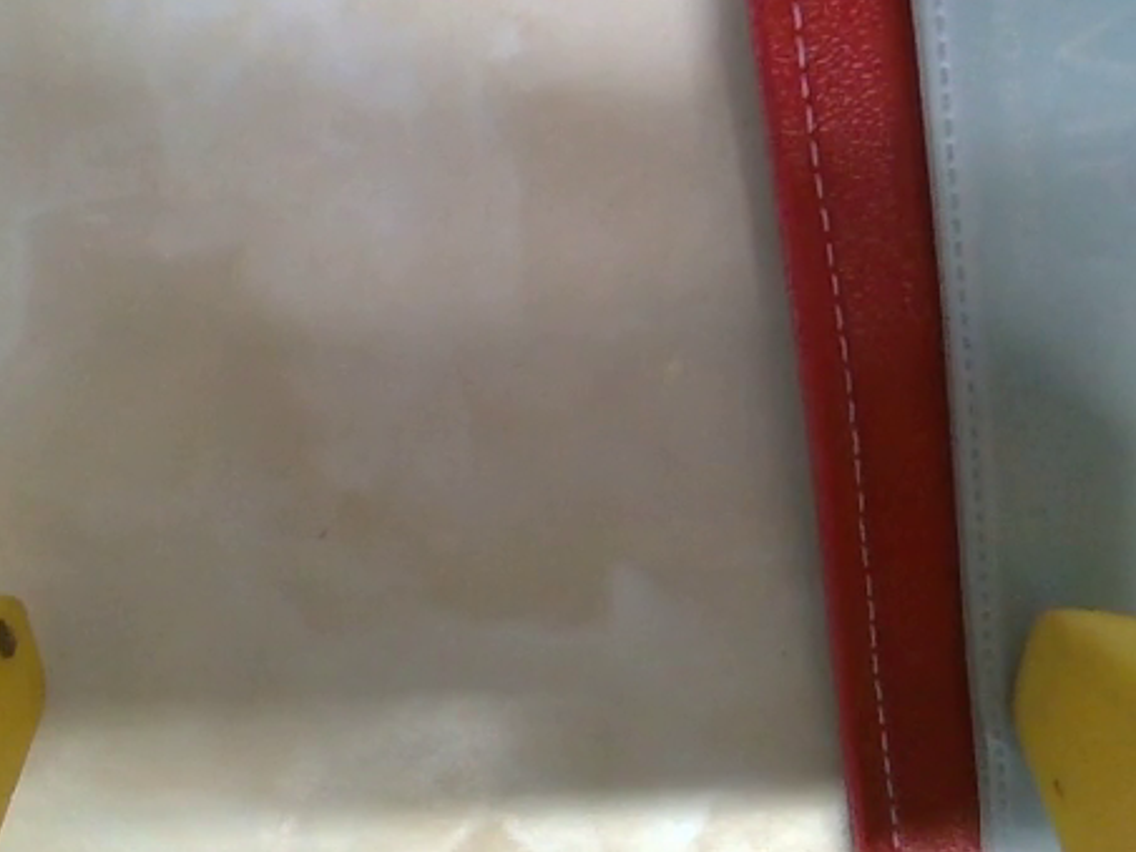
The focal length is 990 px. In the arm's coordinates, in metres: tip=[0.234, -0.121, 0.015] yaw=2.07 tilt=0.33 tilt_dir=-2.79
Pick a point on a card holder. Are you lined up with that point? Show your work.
Card holder: pixel (1127, 56)
Where the gripper would land: (526, 621)
Gap right in the image ≈ 0.051 m
Gap up in the image ≈ 0.055 m
Image right, in the arm's axes = (cos(yaw), sin(yaw)) = (cos(2.07), sin(2.07)) = (-0.479, 0.878)
Image up, in the arm's axes = (-sin(yaw), cos(yaw)) = (-0.878, -0.479)
Move = gap right × image right + gap up × image up = 0.051 × (-0.479, 0.878) + 0.055 × (-0.878, -0.479) = (-0.073, 0.018) m
New position = tip + move = (0.234, -0.121) + (-0.073, 0.018) = (0.161, -0.103) m
Length of the move = √((-0.073)² + 0.018²) = 0.075 m
Lined up (within 0.02 m)? 0.075 ≥ 0.02, so no
